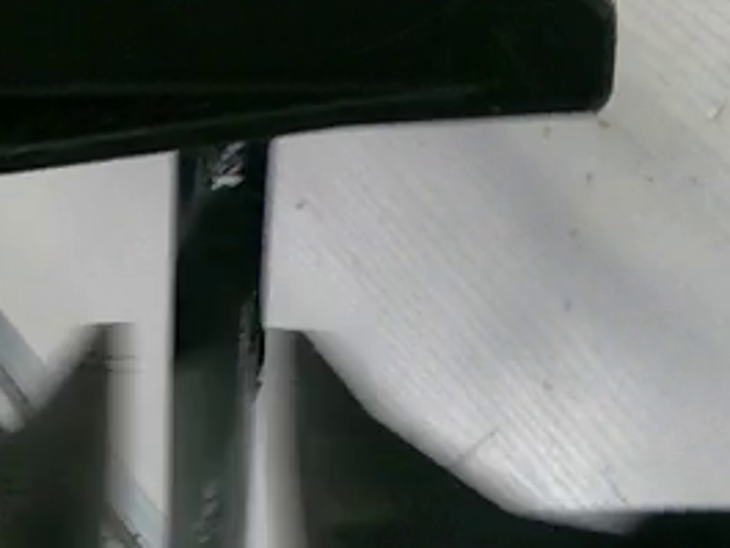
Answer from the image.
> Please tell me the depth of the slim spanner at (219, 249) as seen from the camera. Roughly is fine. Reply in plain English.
Looks like 13 cm.
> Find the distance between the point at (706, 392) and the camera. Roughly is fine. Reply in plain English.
About 31 cm from the camera.
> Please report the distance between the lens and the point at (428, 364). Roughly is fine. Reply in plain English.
33 cm or so.
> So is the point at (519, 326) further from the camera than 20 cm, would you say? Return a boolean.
true
